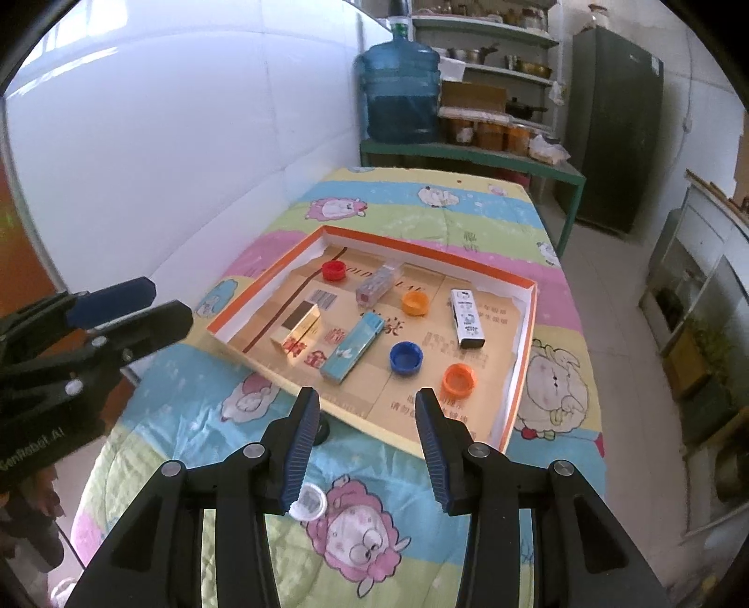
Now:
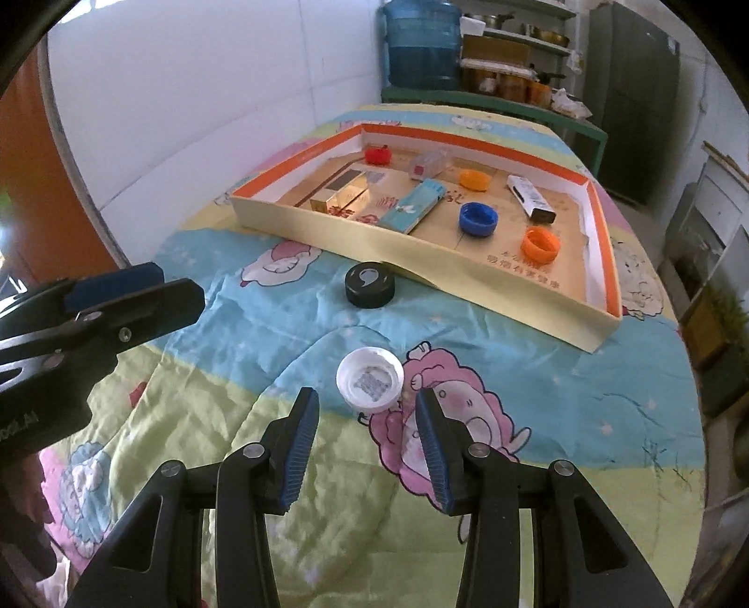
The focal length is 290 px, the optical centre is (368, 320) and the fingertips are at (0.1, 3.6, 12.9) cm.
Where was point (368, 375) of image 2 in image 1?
[307, 496]
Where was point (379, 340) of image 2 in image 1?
[316, 472]
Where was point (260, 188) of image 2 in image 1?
[227, 318]
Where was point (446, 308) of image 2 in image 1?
[365, 448]
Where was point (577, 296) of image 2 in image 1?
[481, 432]
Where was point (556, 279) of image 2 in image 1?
[467, 414]
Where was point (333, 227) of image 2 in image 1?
[282, 379]
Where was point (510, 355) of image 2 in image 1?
[406, 486]
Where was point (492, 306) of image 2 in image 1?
[401, 446]
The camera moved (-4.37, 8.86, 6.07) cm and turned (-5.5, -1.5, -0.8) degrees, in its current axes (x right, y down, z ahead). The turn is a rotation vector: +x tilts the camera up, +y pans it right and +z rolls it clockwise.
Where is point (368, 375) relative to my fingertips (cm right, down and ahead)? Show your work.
Match in image 1: (307, 496)
Lens distortion: too large to triangulate
Depth ≈ 13.8 cm
Right of the camera = (x − centre x) × depth ÷ focal length = (368 − 368) × 13.8 ÷ 290 = 0.0 cm
Down from the camera = (y − centre y) × depth ÷ focal length = (375 − 320) × 13.8 ÷ 290 = 2.6 cm
From the fingertips = (right, down, depth) − fingertips = (0.0, 2.6, 13.8) − (0.1, 3.6, 12.9) = (-0.1, -1.0, 0.9) cm
Between the fingers? maybe
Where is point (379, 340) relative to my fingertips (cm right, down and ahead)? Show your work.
Match in image 1: (316, 472)
Lens distortion: too large to triangulate
Depth ≈ 15.4 cm
Right of the camera = (x − centre x) × depth ÷ focal length = (379 − 368) × 15.4 ÷ 290 = 0.6 cm
Down from the camera = (y − centre y) × depth ÷ focal length = (340 − 320) × 15.4 ÷ 290 = 1.1 cm
From the fingertips = (right, down, depth) − fingertips = (0.6, 1.1, 15.4) − (0.1, 3.6, 12.9) = (0.5, -2.5, 2.5) cm
Between the fingers? no
